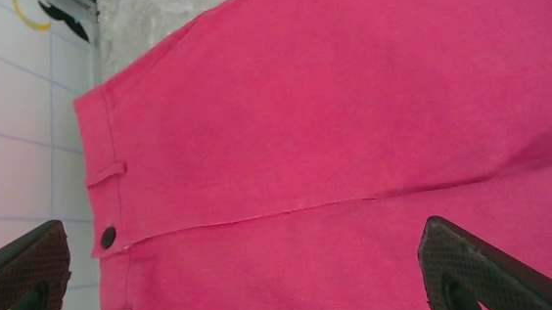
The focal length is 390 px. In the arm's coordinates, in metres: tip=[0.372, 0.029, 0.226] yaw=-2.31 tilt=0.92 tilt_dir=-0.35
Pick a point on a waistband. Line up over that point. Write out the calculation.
Waistband: pixel (107, 194)
Going straight down, the gripper lands at: (376, 246)
Error right in the image ≈ -0.266 m
Error up in the image ≈ 0.054 m
Image right, in the arm's axes = (cos(yaw), sin(yaw)) = (cos(-2.31), sin(-2.31)) = (-0.674, -0.739)
Image up, in the arm's axes = (-sin(yaw), cos(yaw)) = (0.739, -0.674)
Move = error right · image right + error up · image up = -0.266 · (-0.674, -0.739) + 0.054 · (0.739, -0.674) = (0.219, 0.160) m
New position = tip + move = (0.372, 0.029) + (0.219, 0.160) = (0.591, 0.189) m
Distance to move = √(0.219² + 0.160²) = 0.271 m
Lined up before moving (within 0.02 m)? 0.271 ≥ 0.02, so no
